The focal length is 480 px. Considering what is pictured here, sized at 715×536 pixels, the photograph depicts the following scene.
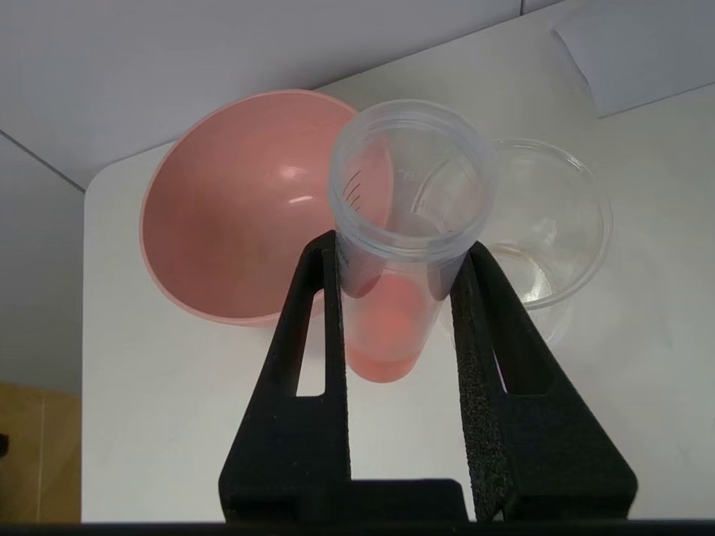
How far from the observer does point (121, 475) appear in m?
0.308

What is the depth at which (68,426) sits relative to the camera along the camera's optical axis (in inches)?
47.00

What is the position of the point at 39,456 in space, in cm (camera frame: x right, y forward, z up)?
(-79.0, 117.9, -46.8)

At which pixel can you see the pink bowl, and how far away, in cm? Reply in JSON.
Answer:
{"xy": [233, 208], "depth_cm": 33.4}

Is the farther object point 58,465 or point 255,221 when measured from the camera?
point 58,465

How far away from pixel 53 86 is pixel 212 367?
0.225 m

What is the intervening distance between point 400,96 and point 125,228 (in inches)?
9.45

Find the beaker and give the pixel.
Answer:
(558, 224)

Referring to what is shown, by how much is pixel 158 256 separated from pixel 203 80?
0.156 meters

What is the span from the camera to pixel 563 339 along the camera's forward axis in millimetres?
279

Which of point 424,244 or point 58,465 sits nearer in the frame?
point 424,244

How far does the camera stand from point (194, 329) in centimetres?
33.5

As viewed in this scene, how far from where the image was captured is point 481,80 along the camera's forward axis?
358mm

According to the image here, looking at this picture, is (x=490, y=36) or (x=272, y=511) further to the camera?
(x=490, y=36)

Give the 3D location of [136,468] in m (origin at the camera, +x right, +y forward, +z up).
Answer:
(-0.142, 0.307, -0.129)

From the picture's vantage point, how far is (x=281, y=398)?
0.260 feet

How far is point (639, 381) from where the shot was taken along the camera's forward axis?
0.262 meters

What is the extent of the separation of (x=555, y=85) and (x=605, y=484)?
1.109 ft

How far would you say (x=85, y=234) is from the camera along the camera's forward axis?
386 mm
